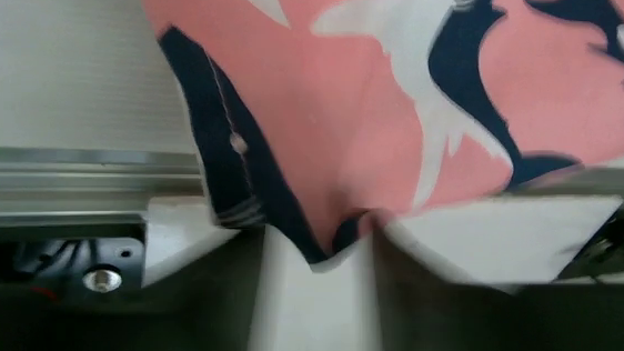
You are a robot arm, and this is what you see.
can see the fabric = true
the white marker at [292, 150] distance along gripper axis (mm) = can't see any white marker
